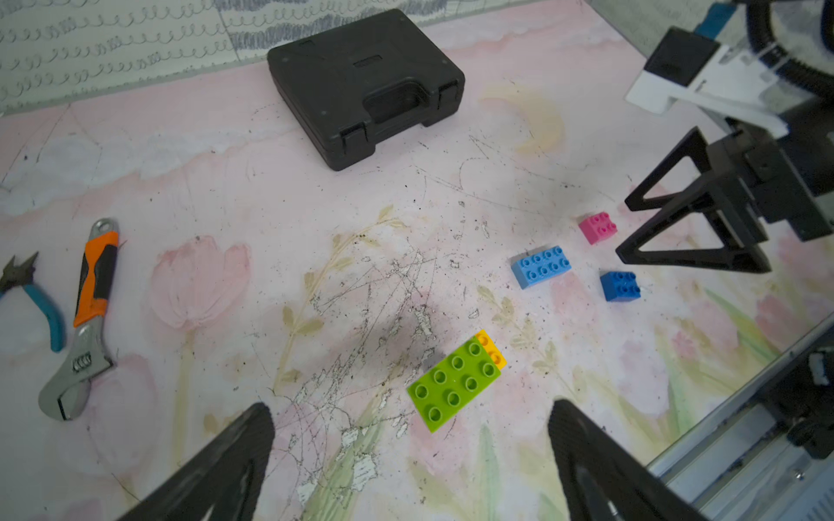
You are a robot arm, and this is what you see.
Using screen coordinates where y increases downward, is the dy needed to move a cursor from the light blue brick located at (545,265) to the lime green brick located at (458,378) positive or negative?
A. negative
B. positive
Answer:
B
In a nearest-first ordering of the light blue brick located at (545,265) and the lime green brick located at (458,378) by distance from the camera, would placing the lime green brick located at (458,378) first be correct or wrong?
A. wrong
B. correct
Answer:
B
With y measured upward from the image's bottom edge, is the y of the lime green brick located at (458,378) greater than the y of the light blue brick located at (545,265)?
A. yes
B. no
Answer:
B
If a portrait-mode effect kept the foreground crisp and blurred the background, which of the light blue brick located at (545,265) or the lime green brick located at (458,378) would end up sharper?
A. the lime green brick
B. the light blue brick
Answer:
A
